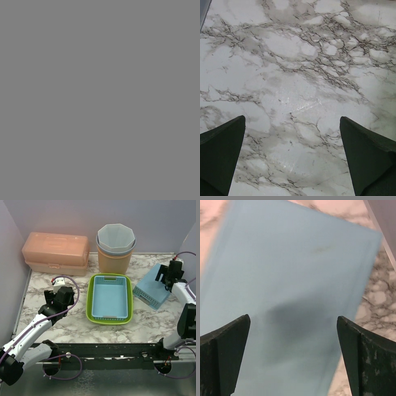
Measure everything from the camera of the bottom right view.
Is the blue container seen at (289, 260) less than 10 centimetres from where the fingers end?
Yes

